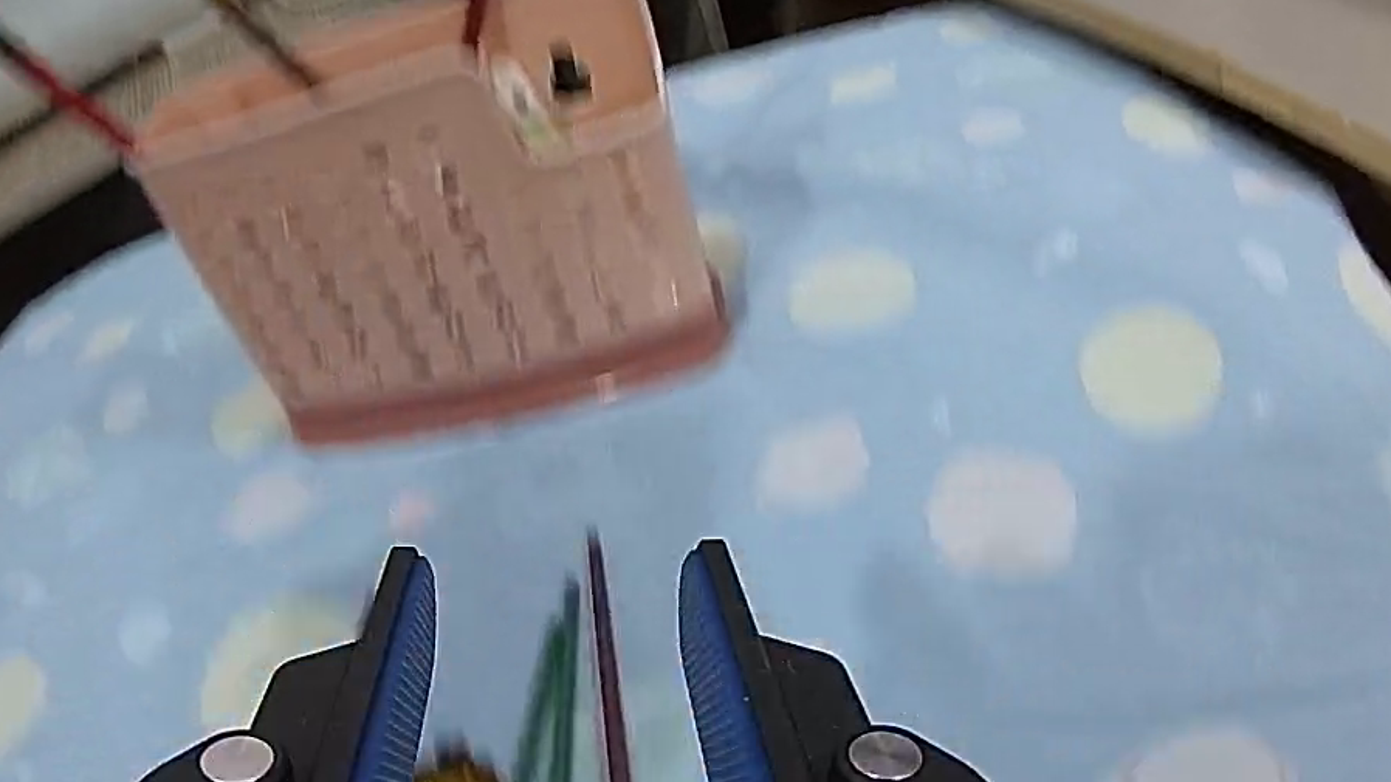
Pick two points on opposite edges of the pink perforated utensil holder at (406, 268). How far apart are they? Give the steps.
Physical size ≈ 15.9 cm
Edges: (370, 21), (495, 417)
Size in pixels = √((495 - 370)² + (417 - 21)²) = 415 px
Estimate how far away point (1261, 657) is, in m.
0.203
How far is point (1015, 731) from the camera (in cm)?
21.9
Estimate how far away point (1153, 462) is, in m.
0.261
